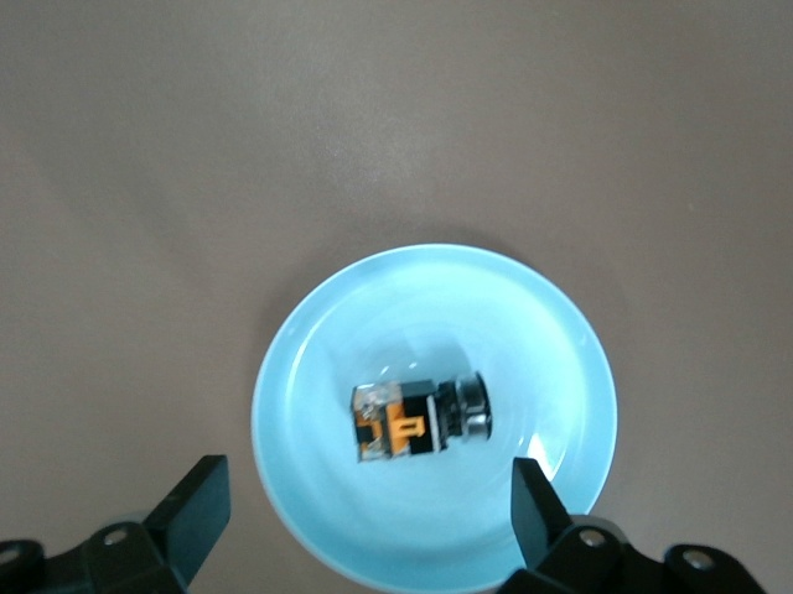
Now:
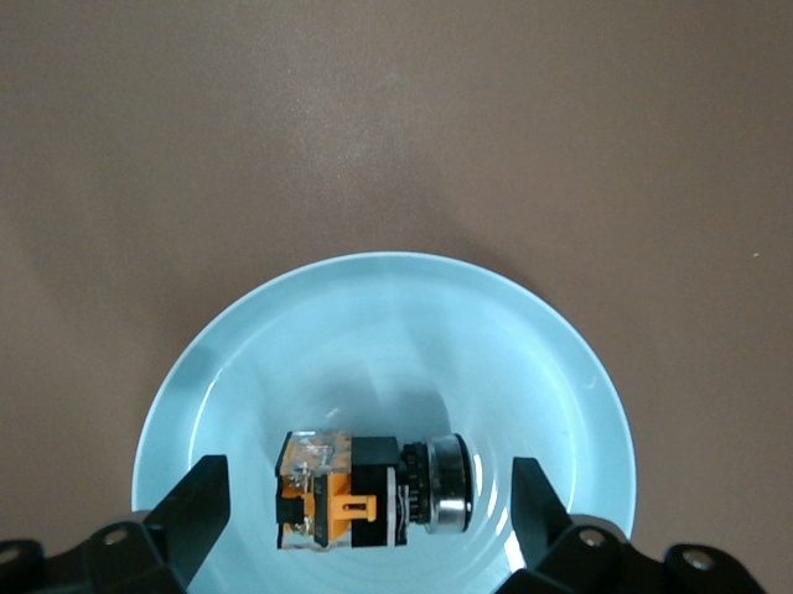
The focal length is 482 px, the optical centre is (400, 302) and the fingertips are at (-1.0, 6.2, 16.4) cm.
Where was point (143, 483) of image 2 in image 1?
[259, 436]
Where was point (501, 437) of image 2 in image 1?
[510, 370]
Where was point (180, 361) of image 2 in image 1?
[271, 348]
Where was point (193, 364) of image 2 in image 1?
[281, 348]
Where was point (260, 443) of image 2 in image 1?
[335, 397]
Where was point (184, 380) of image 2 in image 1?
[275, 360]
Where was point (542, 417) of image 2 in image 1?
[540, 355]
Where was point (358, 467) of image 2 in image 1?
[407, 399]
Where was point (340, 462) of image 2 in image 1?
[394, 397]
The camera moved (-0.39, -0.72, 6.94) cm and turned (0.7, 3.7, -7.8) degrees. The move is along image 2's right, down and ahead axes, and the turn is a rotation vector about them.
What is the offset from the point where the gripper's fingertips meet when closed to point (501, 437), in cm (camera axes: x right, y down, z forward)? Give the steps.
In image 1: (510, 370)
Lens distortion: small
Without the rotation = (510, 370) rotated by (-0.7, -3.7, 7.8) degrees = (467, 387)
Disparity in y = 387 - 437 = -50 px
Pixels from centre = 387 - 302 = 85 px
Depth = (focal length * move down - pixels from centre * move ahead) / disparity = (482 * (-0.72) - 85 * 6.94) / (-50) = (-347.04 - 589.9) / (-50) = -936.94 / (-50) = 18.7 cm
Right of the camera = (x - centre x) * depth / focal length = (501 - 400) * 18.7 / 482 = 3.9 cm
Down from the camera = (y - centre y) * depth / focal length = (437 - 302) * 18.7 / 482 = 5.2 cm
Offset = (right, down, depth) - fingertips = (3.9, 5.2, 18.7) - (-1.0, 6.2, 16.4) = (4.9, -1.0, 2.3) cm
Would the fingertips close on that exact spot? no
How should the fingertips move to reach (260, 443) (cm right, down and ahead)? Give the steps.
In image 1: (335, 397)
Lens distortion: small
Without the rotation = (335, 397) rotated by (-0.7, -3.7, 7.8) degrees = (290, 392)
Disparity in y = 392 - 443 = -51 px
Pixels from centre = 392 - 302 = 90 px
Depth = (focal length * move down - pixels from centre * move ahead) / disparity = (482 * (-0.72) - 90 * 6.94) / (-51) = (-347.04 - 624.6) / (-51) = -971.64 / (-51) = 19.1 cm
Right of the camera = (x - centre x) * depth / focal length = (260 - 400) * 19.1 / 482 = -5.5 cm
Down from the camera = (y - centre y) * depth / focal length = (443 - 302) * 19.1 / 482 = 5.6 cm
Offset = (right, down, depth) - fingertips = (-5.5, 5.6, 19.1) - (-1.0, 6.2, 16.4) = (-4.5, -0.6, 2.7) cm
Would the fingertips close on that exact spot? no
